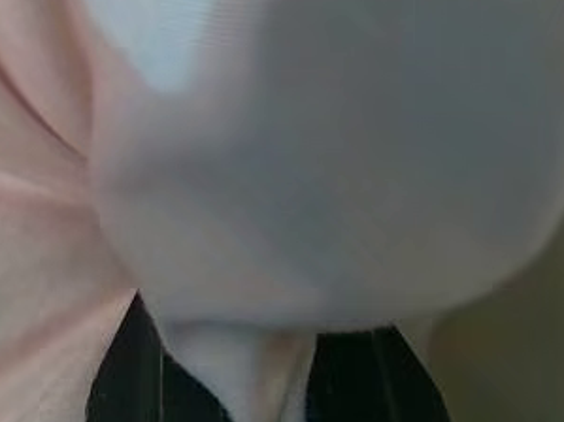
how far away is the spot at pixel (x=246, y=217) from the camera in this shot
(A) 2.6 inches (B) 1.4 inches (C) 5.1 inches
(A) 2.6 inches
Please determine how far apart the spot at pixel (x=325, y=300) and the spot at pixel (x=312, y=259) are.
0.2 inches
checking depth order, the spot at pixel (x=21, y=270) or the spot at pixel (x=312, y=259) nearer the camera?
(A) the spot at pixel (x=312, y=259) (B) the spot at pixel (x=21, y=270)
(A) the spot at pixel (x=312, y=259)
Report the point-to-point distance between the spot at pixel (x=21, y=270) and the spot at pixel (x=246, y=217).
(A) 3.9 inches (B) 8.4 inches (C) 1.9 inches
(C) 1.9 inches
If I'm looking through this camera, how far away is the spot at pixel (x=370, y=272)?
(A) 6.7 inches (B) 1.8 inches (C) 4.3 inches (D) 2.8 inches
(D) 2.8 inches
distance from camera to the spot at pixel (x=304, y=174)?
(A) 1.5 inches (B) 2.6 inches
(B) 2.6 inches
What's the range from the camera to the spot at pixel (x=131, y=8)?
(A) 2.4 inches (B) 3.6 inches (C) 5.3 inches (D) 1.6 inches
(A) 2.4 inches
